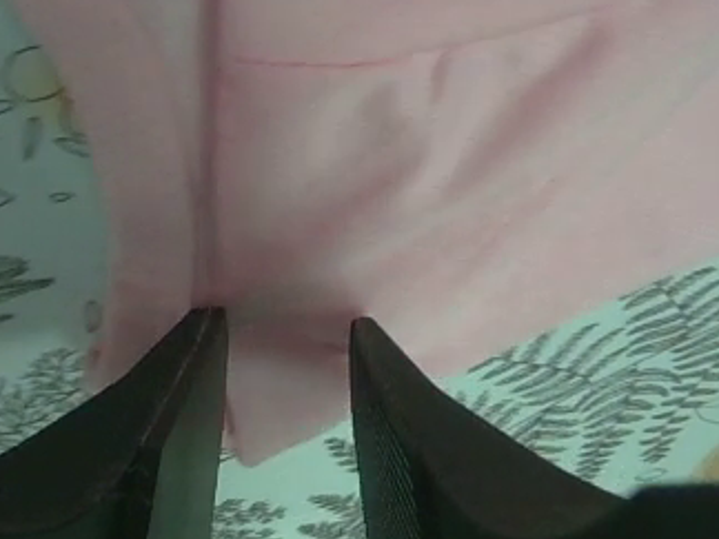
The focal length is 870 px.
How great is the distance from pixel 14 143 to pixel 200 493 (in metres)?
0.057

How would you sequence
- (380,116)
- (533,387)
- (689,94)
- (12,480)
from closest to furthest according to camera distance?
(12,480)
(380,116)
(689,94)
(533,387)

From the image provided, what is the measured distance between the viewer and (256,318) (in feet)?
0.502

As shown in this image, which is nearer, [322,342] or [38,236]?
[38,236]

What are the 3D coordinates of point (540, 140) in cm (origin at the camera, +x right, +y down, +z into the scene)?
(3.0, -2.1, 14.5)

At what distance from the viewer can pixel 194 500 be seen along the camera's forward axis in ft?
0.351

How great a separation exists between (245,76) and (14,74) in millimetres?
32

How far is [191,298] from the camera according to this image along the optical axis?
0.484 ft

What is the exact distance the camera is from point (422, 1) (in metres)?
0.122

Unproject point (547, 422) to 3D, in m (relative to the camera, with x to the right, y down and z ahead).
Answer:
(0.045, 0.037, 0.216)

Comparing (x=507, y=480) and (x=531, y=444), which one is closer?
(x=507, y=480)

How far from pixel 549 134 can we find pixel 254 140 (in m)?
0.050

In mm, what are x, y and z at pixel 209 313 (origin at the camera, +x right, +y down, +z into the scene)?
(-24, 7, 140)

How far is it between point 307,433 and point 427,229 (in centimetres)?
5.7

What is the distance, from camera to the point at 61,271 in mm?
141

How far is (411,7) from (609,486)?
169mm

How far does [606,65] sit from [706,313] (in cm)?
8.7

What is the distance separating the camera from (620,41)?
138 mm

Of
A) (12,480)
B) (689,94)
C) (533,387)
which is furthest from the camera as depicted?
(533,387)

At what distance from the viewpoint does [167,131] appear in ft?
0.413

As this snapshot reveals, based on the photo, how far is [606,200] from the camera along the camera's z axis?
0.532ft

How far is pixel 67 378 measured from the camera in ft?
0.516
